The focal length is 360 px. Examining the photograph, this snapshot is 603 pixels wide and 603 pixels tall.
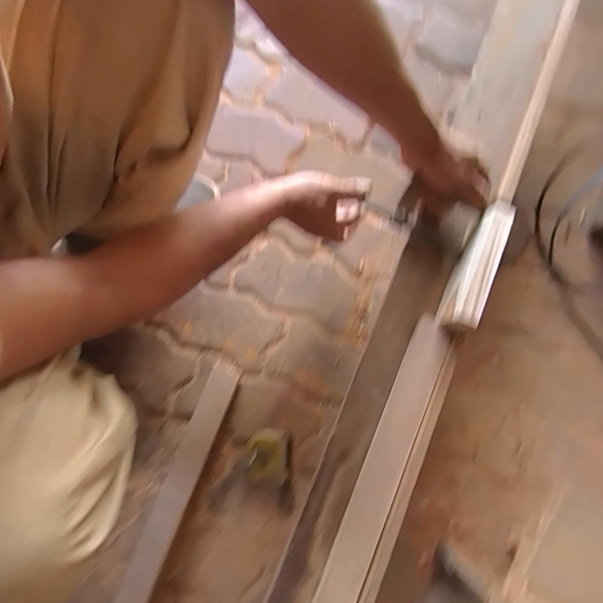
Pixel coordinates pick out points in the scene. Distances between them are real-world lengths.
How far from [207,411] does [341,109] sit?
58.1 centimetres

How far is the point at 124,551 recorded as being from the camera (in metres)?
0.561

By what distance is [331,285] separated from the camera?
2.047ft

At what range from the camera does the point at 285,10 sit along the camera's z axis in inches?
11.97

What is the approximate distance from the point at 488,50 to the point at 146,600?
40.40 inches

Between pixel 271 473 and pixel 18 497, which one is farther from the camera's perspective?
pixel 271 473

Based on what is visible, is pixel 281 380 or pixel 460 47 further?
pixel 460 47

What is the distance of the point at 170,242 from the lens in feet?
1.260

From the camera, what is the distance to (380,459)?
1.484ft

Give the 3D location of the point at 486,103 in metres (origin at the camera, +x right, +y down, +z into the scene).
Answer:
(0.279, -0.300, 0.549)

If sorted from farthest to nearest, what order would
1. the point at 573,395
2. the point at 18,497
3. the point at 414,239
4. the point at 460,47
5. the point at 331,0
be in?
the point at 460,47, the point at 573,395, the point at 414,239, the point at 331,0, the point at 18,497

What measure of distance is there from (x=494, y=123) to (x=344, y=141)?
24.5 centimetres

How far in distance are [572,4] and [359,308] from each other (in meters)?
0.664

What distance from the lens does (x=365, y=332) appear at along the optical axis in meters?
0.608

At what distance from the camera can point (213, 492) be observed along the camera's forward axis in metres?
0.553

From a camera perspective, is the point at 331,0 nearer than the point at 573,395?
Yes

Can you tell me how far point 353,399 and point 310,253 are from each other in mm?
262

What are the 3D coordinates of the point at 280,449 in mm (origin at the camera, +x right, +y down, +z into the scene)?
(-33, 228, 557)

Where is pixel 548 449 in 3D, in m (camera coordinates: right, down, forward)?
(0.386, 0.231, 0.569)

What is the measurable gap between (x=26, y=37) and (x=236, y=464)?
0.548 meters

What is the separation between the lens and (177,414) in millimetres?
585

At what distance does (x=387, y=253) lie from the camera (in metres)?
0.625

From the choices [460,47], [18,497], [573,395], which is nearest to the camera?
[18,497]
